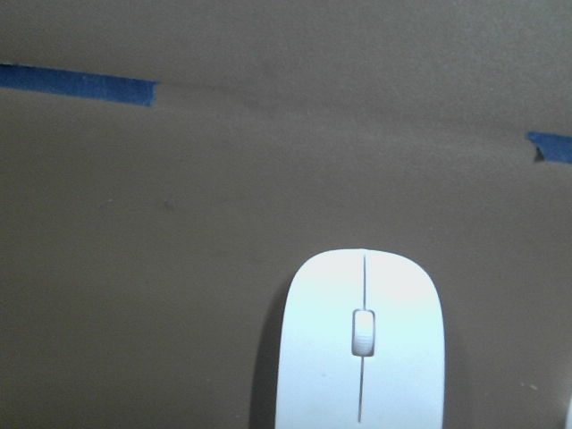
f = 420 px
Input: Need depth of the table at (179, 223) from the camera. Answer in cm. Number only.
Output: 16.6
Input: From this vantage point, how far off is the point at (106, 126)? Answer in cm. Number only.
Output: 16.6
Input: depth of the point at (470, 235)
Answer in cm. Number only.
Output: 15.8
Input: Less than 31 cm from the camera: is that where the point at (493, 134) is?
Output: Yes.
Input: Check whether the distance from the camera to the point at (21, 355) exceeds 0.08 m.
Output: Yes.
